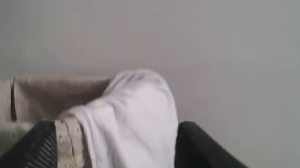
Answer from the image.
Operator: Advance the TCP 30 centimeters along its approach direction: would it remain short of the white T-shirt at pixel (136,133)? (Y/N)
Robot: N
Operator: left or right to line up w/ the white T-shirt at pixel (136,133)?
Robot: Confirmed: right.
